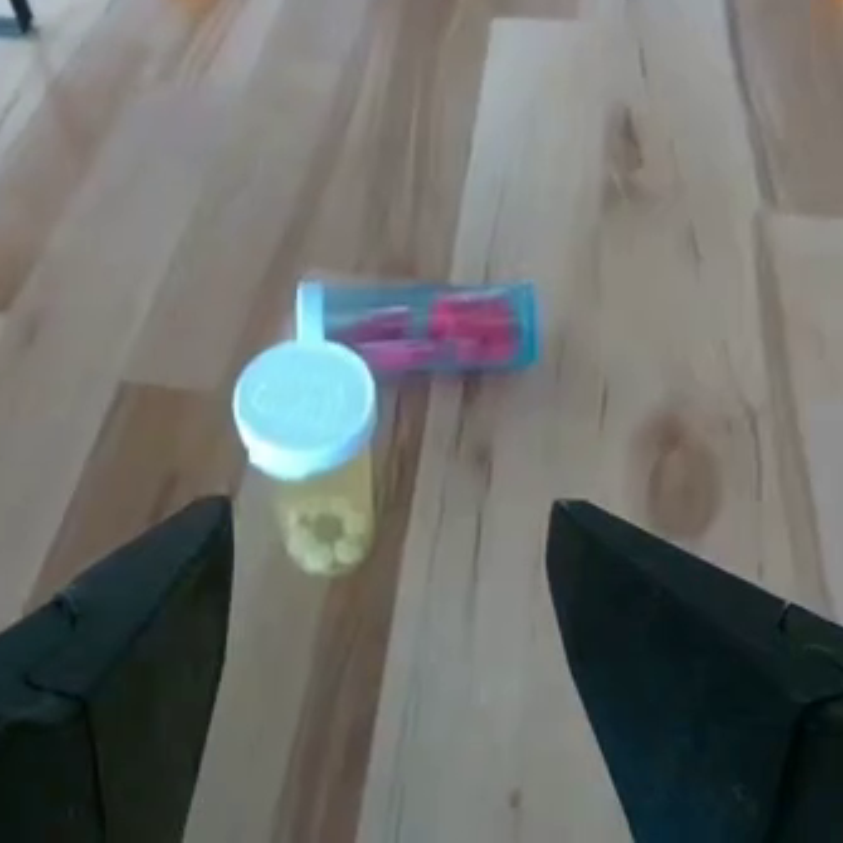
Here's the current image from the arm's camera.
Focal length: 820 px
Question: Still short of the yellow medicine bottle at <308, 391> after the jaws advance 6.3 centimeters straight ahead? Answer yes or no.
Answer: no

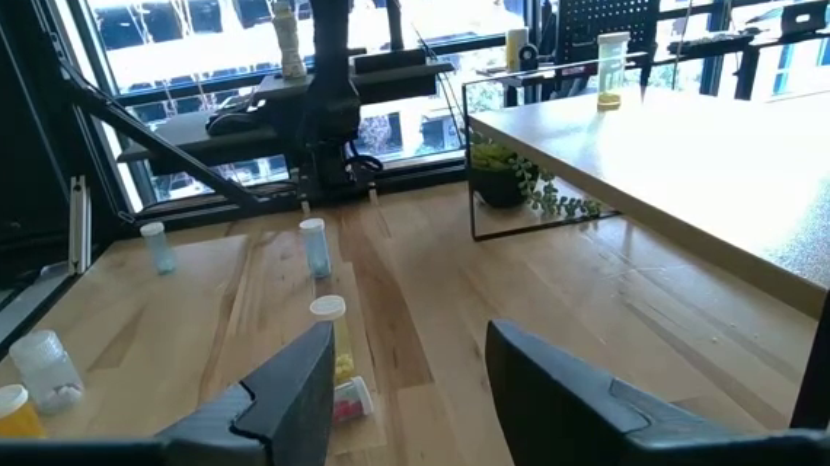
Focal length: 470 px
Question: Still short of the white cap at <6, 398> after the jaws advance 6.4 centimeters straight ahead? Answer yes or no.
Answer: yes

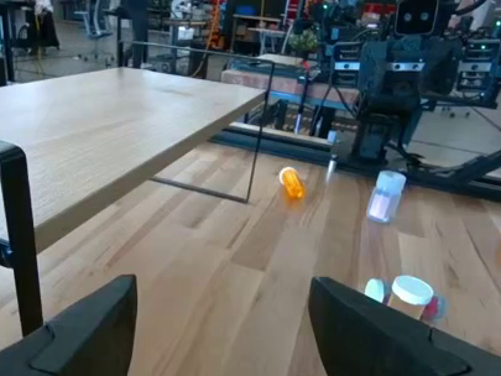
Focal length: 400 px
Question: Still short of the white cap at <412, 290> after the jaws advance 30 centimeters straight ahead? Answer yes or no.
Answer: no

